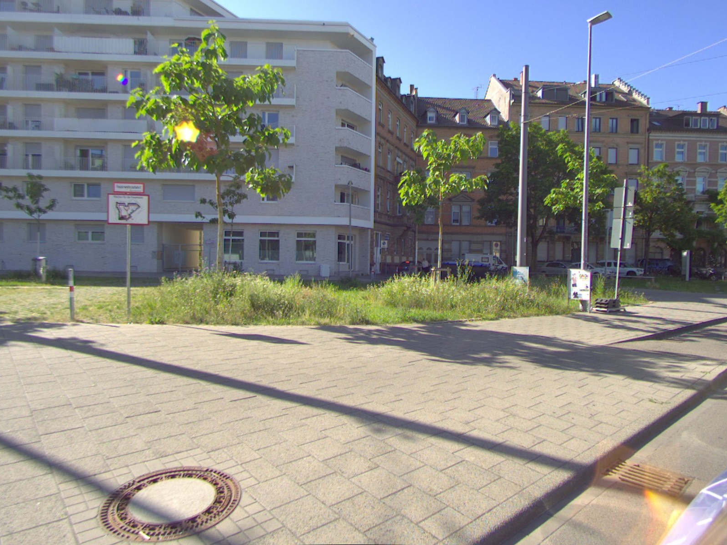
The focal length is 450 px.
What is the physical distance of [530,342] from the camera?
26.0 feet

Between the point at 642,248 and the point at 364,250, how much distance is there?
3420 centimetres

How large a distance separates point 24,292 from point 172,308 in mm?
8355

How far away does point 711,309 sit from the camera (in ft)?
51.3

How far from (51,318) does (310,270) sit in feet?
85.8

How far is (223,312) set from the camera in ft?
31.4

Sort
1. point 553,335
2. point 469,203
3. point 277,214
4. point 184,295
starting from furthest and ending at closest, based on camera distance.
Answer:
point 469,203 → point 277,214 → point 184,295 → point 553,335

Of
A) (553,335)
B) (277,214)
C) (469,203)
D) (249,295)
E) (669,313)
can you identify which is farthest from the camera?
(469,203)

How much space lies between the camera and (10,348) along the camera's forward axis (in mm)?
5980

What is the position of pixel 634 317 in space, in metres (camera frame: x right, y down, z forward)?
(7.24, 1.17, 12.25)

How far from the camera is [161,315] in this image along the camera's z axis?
30.2ft

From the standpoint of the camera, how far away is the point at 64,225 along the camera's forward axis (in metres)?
33.6

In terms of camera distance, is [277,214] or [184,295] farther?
[277,214]

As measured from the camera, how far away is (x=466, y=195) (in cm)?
4980

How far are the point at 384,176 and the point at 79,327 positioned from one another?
33.7 m

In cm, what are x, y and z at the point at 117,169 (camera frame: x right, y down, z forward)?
(-1828, -737, 3313)

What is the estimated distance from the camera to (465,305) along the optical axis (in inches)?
466

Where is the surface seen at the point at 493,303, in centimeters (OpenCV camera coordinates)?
(338, 78, 1186)

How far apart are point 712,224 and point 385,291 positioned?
181 ft

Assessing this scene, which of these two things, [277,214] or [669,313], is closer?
[669,313]

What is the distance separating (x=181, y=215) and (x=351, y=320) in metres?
28.0

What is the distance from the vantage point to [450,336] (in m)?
8.08

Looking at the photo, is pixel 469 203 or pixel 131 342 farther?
pixel 469 203
